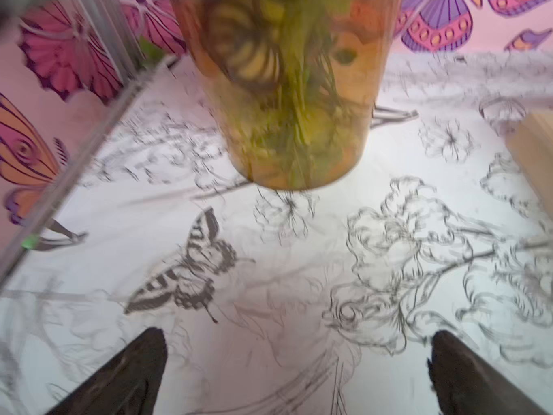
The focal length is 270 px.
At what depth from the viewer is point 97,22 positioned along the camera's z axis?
37.6 centimetres

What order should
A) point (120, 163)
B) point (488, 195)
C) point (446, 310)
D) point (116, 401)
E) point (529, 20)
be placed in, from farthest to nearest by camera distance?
point (529, 20)
point (120, 163)
point (488, 195)
point (446, 310)
point (116, 401)

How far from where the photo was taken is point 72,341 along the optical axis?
7.57 inches

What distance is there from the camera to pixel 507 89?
11.10 inches

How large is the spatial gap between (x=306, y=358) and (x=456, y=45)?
1.403 feet

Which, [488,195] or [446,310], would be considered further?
[488,195]

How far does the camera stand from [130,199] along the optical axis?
254 mm

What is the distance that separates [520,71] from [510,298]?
0.936ft

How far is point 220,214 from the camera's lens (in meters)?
0.23

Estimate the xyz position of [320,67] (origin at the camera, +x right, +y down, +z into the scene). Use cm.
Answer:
(2.6, -7.9, 15.7)

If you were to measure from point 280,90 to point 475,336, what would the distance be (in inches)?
7.35

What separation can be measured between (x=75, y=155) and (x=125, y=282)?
0.17 meters

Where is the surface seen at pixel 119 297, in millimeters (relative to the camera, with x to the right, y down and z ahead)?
(-109, 58, 204)

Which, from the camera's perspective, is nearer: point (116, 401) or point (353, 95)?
point (116, 401)

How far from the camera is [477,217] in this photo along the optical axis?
204mm

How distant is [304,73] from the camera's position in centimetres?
16.0

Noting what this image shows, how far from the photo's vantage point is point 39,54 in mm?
319

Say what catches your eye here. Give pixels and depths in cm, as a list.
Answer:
- amber vase (293, 99): 17.3 cm
